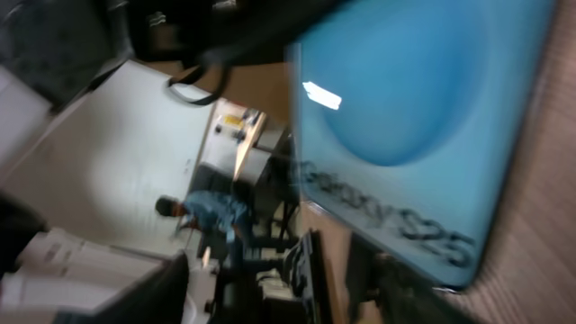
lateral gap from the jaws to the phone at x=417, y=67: right: 29 millimeters
